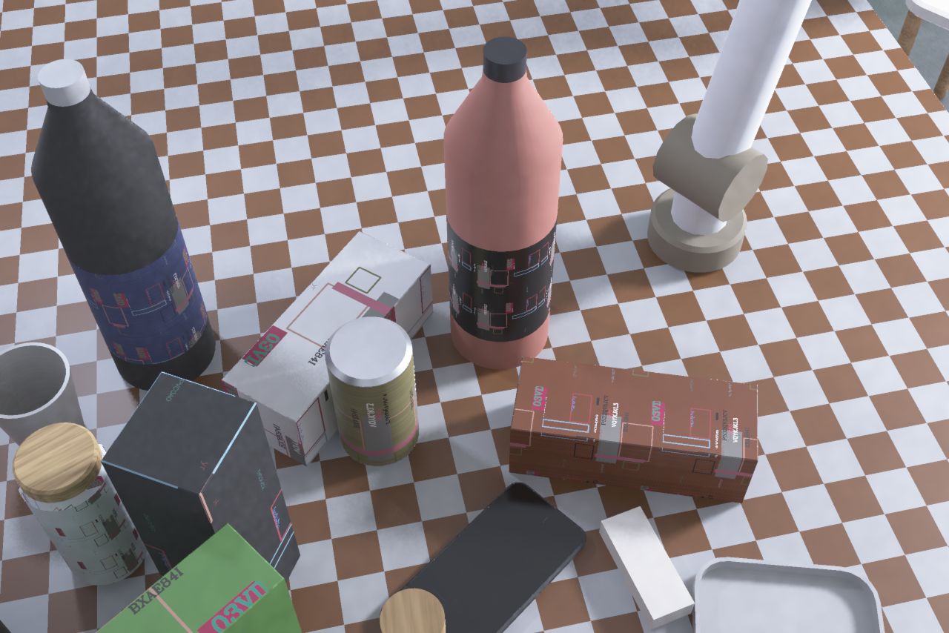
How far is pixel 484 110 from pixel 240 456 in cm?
28.8

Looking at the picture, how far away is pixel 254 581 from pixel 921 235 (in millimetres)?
740

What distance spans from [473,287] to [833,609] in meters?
0.368

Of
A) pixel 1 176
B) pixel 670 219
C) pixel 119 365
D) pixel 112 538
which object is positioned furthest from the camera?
pixel 1 176

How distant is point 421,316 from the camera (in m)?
0.982

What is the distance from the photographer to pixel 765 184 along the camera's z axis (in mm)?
1104

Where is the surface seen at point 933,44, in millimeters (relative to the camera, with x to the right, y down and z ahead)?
(1055, -624, 2520)

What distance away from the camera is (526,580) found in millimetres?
831

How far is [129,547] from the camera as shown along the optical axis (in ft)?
2.686

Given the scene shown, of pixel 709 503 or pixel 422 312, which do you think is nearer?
pixel 709 503

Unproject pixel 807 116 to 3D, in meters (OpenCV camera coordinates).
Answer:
(0.354, -0.213, 1.167)

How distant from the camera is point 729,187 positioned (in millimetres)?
939

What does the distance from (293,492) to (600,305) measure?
1.070 feet

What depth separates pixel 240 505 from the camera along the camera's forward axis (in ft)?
2.327

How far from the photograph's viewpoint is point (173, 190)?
110.3 cm

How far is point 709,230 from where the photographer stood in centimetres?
100.9
